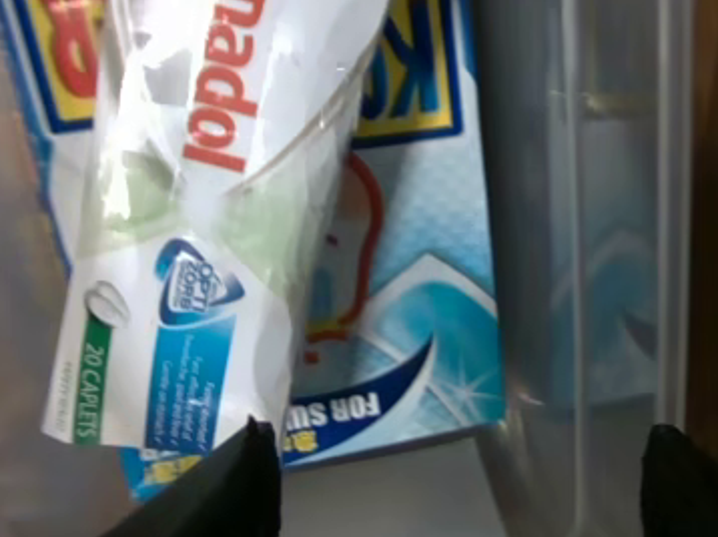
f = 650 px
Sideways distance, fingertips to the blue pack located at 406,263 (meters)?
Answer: 0.014 m to the left
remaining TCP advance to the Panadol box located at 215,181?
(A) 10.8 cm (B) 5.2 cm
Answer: (B) 5.2 cm
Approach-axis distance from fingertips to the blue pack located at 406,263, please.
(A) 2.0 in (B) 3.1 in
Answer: (B) 3.1 in
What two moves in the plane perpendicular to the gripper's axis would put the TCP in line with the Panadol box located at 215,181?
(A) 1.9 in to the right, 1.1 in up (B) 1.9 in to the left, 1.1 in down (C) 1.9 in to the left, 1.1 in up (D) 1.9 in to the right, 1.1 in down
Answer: (C) 1.9 in to the left, 1.1 in up
